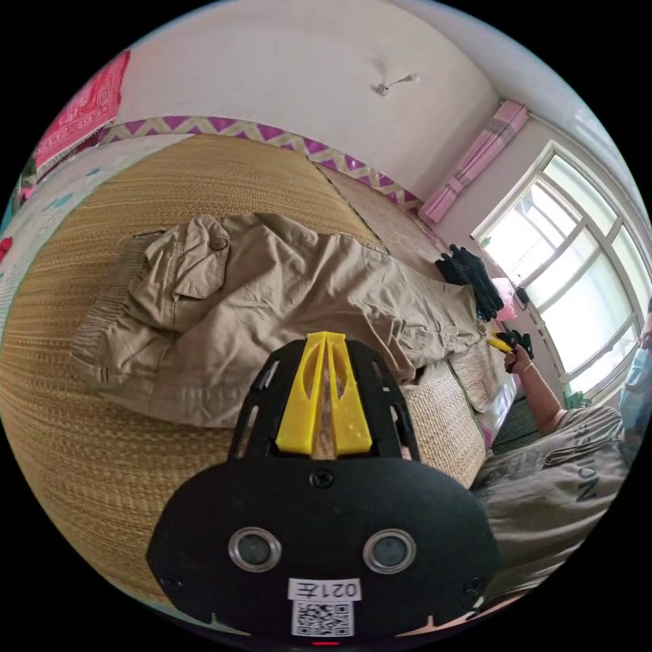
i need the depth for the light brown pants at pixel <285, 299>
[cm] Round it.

Roughly 39 cm

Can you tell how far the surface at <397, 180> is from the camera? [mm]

Roughly 2125 mm

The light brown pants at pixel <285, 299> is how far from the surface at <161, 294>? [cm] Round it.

Roughly 24 cm

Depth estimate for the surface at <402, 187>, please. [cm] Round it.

Roughly 224 cm

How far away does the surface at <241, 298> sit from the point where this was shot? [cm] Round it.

Roughly 30 cm

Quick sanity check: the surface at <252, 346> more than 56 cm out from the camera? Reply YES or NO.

NO

